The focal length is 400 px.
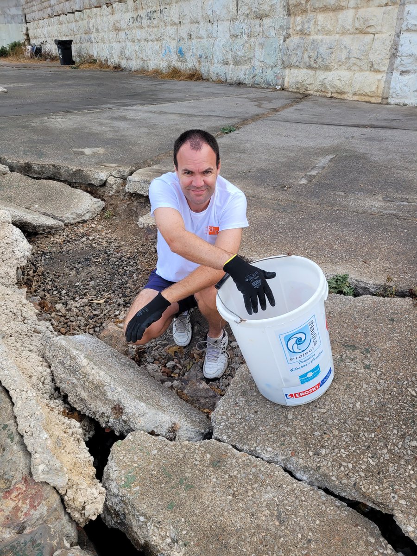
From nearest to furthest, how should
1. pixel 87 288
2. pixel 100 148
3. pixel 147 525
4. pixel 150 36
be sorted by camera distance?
pixel 147 525 → pixel 87 288 → pixel 100 148 → pixel 150 36

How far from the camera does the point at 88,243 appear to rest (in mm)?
3129

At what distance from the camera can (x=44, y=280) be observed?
2.77 m

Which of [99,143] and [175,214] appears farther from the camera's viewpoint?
[99,143]

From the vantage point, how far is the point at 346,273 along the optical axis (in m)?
2.21

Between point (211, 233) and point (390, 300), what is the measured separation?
0.96 metres

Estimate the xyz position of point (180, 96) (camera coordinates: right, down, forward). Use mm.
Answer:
(-501, -3308, 7316)

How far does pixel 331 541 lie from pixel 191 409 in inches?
29.3

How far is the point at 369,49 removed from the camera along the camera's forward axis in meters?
6.01

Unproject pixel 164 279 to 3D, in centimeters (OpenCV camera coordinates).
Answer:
(-25, 1, 231)

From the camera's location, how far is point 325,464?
4.44ft

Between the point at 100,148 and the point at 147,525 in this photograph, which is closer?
the point at 147,525

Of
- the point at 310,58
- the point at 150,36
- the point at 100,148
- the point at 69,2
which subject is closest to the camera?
the point at 100,148

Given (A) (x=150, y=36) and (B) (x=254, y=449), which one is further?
(A) (x=150, y=36)

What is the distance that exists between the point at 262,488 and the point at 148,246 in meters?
2.02

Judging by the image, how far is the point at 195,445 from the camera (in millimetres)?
1467

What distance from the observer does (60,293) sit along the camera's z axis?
268 centimetres

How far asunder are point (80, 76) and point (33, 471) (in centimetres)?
1188

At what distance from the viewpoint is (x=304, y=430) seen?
147 cm

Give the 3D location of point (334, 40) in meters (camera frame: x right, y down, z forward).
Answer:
(1.99, -3.75, 6.35)

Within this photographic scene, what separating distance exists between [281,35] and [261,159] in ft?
15.4

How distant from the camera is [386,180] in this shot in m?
3.33

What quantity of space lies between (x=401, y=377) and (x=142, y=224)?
206 cm
